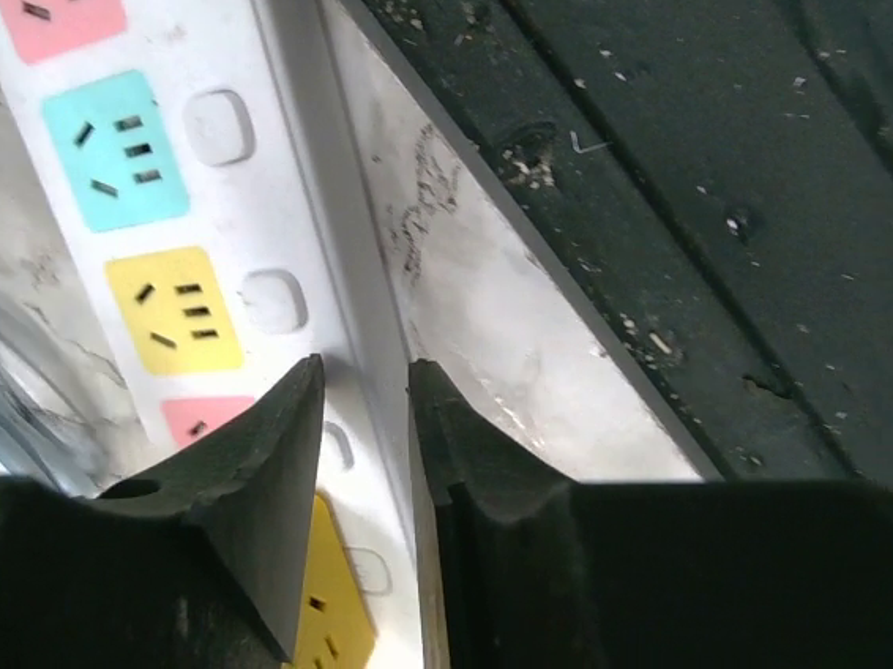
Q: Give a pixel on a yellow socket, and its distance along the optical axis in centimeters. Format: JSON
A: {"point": [175, 308], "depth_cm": 15.9}
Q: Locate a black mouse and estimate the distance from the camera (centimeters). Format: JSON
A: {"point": null, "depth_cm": null}
